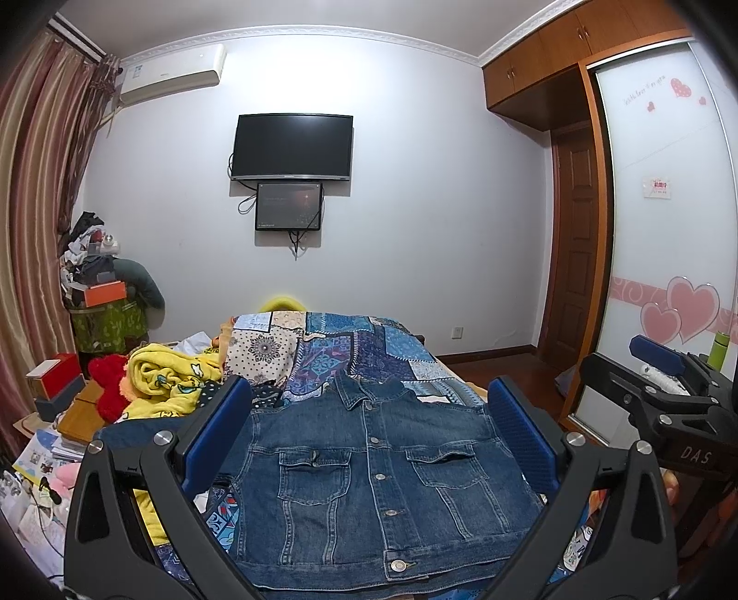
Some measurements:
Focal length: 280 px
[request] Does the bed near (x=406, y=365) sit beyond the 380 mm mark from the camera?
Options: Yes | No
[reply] Yes
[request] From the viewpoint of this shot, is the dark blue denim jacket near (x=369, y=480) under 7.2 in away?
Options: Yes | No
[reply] No
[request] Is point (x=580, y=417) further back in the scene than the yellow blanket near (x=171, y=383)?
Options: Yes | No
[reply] Yes
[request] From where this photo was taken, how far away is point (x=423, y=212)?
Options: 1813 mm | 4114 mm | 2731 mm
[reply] 1813 mm
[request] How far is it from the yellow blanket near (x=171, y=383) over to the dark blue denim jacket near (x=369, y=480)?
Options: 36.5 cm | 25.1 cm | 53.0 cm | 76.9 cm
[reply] 53.0 cm
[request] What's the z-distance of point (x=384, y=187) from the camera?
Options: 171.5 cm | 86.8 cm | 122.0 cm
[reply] 171.5 cm
